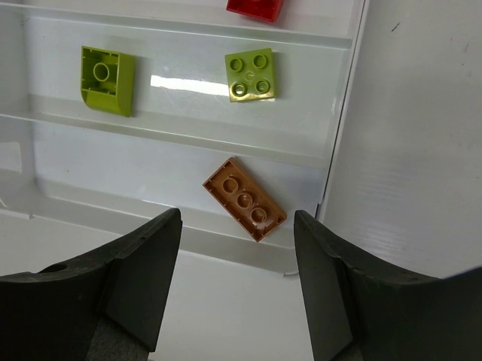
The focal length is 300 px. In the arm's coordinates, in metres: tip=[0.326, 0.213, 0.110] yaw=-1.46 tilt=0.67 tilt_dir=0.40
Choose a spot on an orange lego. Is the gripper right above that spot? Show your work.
Orange lego: at (244, 198)
Spot straight below the gripper: (265, 177)
Offset right in the image ≈ -0.015 m
Offset up in the image ≈ -0.016 m
Image right, in the arm's axes = (cos(yaw), sin(yaw)) = (cos(-1.46), sin(-1.46)) = (0.111, -0.994)
Image up, in the arm's axes = (-sin(yaw), cos(yaw)) = (0.994, 0.111)
Move = offset right * image right + offset up * image up = -0.015 * (0.111, -0.994) + (-0.016) * (0.994, 0.111) = (-0.018, 0.013) m
Goal = tip + move = (0.326, 0.213) + (-0.018, 0.013) = (0.308, 0.226) m
Distance to move = sqrt((-0.018)^2 + 0.013^2) = 0.022 m
Lined up (within 0.02 m)? 0.022 >= 0.02, so no
